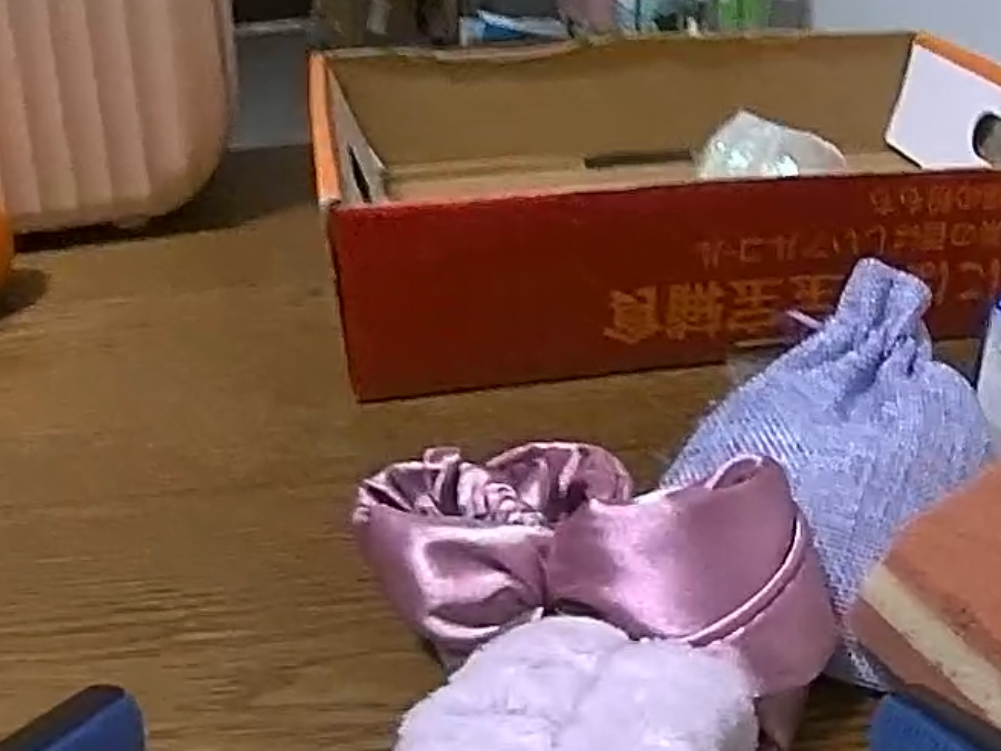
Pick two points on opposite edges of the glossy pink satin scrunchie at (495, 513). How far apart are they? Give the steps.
Physical size ≈ 11.8 cm
Edges: (366, 480), (837, 639)
Apparent size = √((837 - 366)² + (639 - 480)²) = 497 px
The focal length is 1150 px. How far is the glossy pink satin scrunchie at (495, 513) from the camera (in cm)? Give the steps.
Depth = focal length · physical size / apparent size = 1150 · 11.8 / 497 = 27.3 cm
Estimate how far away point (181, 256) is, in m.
0.498
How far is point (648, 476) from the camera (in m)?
0.340
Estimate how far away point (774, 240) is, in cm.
37.2
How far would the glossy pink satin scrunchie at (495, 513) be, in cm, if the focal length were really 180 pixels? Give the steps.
Depth = focal length · physical size / apparent size = 180 · 11.8 / 497 = 4.3 cm
